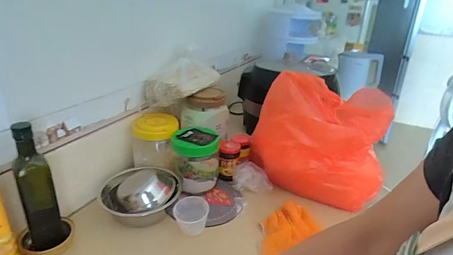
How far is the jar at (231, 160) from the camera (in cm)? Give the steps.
Edge pixels: (230, 139), (226, 180)
Physical size ≈ 11.7 cm
Apparent size = √((230 - 226)² + (180 - 139)²) = 41 px
Focal length ≈ 310 px
Distance from the camera = focal length · physical size / apparent size = 310 · 11.7 / 41 = 88.5 cm
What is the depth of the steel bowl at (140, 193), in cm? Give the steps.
Edge pixels: (99, 193), (180, 193)
Physical size ≈ 19.1 cm
Apparent size = 180 - 99 = 81 px
Distance from the camera = focal length · physical size / apparent size = 310 · 19.1 / 81 = 73.1 cm
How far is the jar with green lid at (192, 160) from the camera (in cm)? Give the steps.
Edge pixels: (195, 126), (195, 194)
Physical size ≈ 17.8 cm
Apparent size = 194 - 126 = 68 px
Distance from the camera = focal length · physical size / apparent size = 310 · 17.8 / 68 = 81.1 cm
